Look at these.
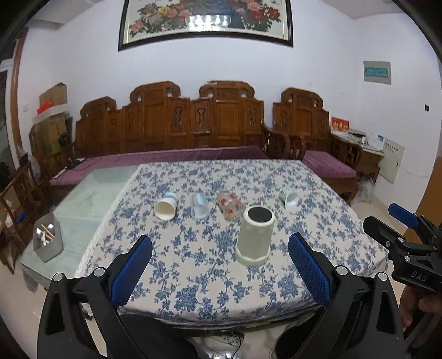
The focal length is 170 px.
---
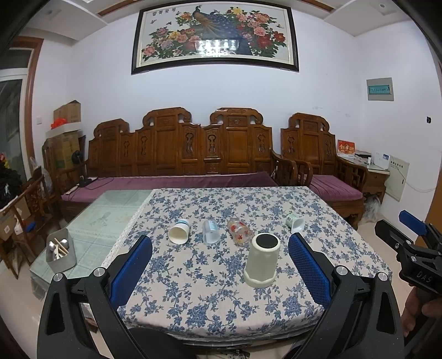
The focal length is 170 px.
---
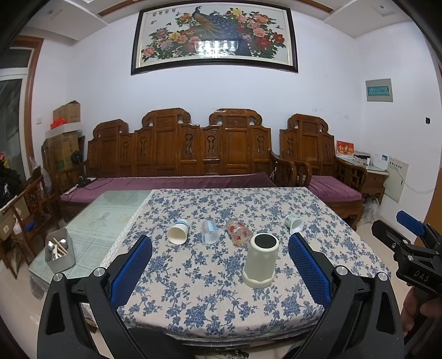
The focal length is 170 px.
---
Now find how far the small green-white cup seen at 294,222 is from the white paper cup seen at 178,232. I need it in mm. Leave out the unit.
427
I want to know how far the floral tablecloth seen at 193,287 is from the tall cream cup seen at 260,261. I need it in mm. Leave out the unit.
191
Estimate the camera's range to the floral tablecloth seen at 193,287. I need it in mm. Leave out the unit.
388
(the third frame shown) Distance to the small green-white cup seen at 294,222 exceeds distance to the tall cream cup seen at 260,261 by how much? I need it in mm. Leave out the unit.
240
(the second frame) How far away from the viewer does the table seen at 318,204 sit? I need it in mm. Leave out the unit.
802
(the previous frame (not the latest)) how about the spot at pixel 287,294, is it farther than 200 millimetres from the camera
yes
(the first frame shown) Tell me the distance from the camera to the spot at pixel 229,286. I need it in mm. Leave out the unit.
335
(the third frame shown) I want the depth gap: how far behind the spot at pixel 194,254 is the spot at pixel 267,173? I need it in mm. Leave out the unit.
1140
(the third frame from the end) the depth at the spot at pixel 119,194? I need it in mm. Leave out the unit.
647
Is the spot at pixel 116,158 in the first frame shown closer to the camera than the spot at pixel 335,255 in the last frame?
no
